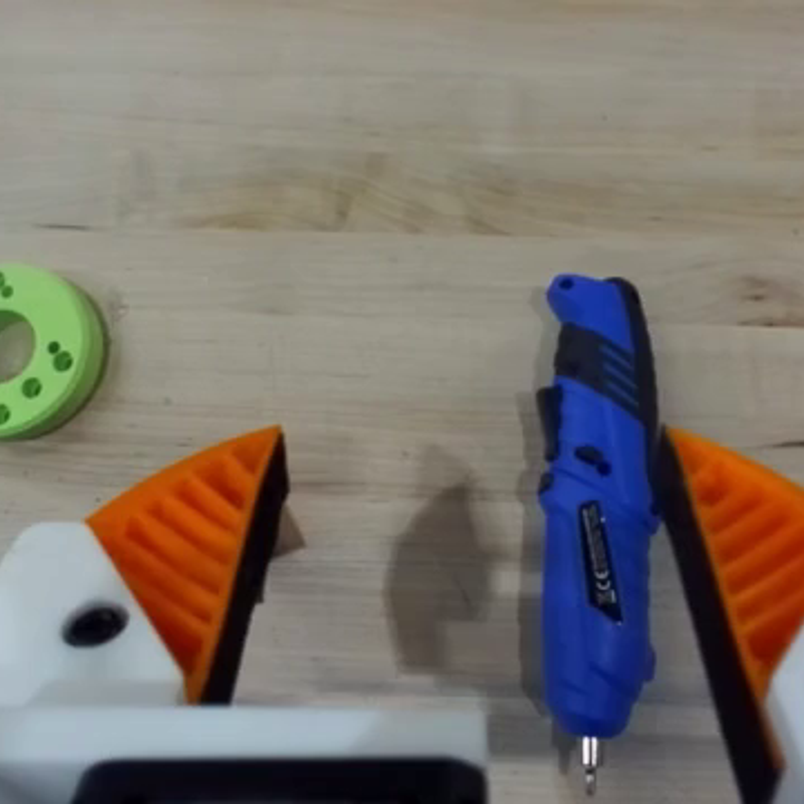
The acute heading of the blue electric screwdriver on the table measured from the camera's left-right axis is 88 degrees.
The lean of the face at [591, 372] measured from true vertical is 81 degrees.
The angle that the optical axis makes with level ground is 77 degrees.
